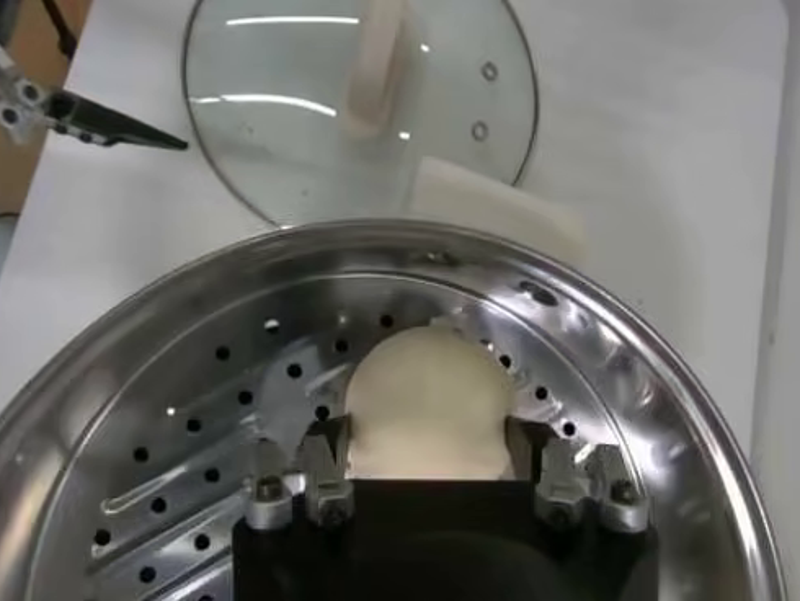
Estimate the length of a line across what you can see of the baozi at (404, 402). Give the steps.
Actual size ≈ 7.1 cm
Edges: (345, 402), (511, 402)
Apparent size = 511 − 345 = 166 px
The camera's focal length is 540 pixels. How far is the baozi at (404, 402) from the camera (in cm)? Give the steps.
Distance from the camera = focal length × actual size / apparent size = 540 × 7.1 / 166 = 23.1 cm
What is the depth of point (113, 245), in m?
0.380
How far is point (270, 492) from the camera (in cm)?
14.6
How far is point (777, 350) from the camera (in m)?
0.455
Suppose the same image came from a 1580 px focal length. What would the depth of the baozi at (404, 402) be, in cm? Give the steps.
Distance from the camera = focal length × actual size / apparent size = 1580 × 7.1 / 166 = 67.6 cm
